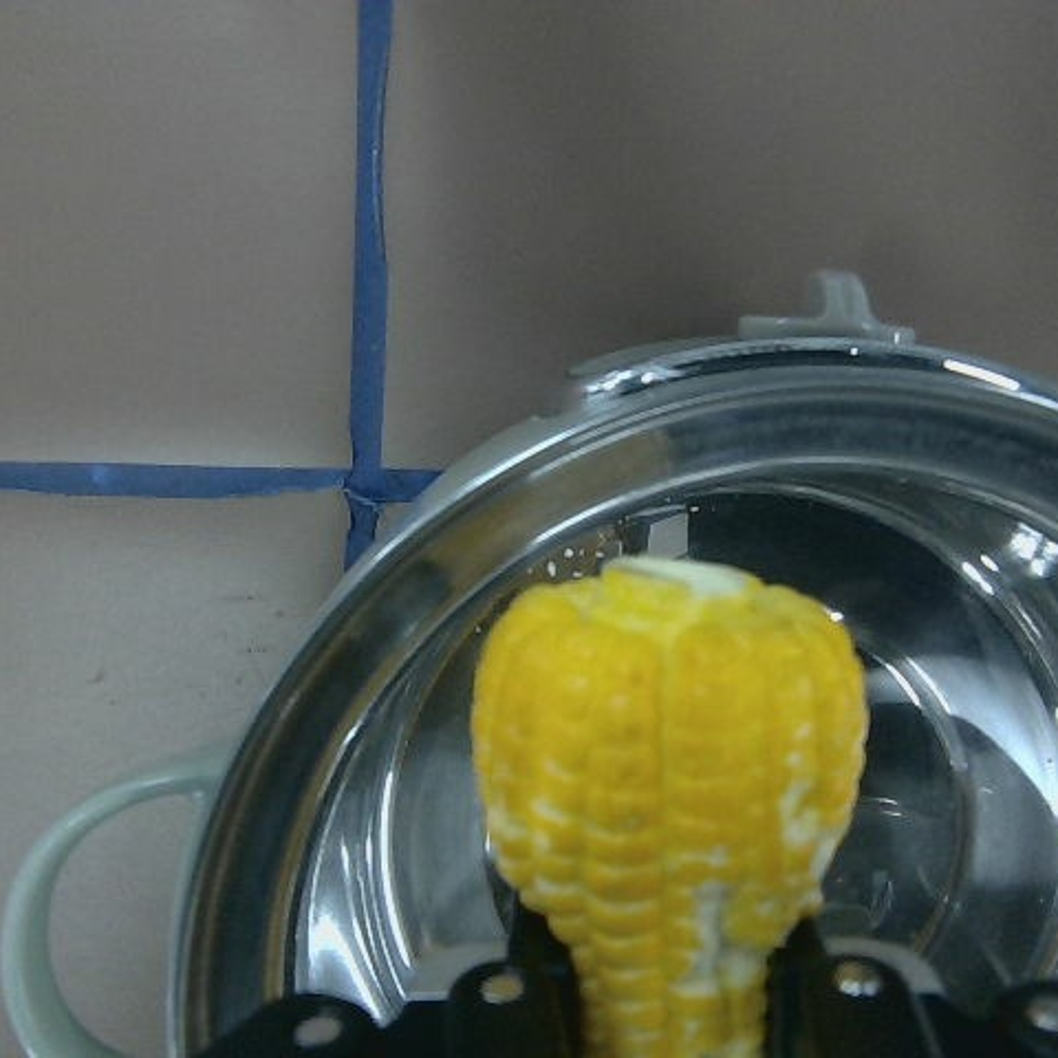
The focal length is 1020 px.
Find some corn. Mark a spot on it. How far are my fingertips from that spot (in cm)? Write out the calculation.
Where the fingertips would meet: pixel (647, 899), depth: about 16.0 cm
Corn: pixel (673, 706), depth: about 11.3 cm
Forward = object depth - fingertip depth = 11.3 - 16.0 = -4.7 cm
Right of the fingertips: about -0.1 cm
Down from the fingertips: about -3.8 cm
Straight-line distance = sqrt(forward^2 + right^2 + down^2) = sqrt((-4.7)^2 + (-0.1)^2 + (-3.8)^2) = 6.0 cm
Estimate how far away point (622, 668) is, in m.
0.115
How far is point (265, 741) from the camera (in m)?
0.182
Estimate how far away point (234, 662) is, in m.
0.312
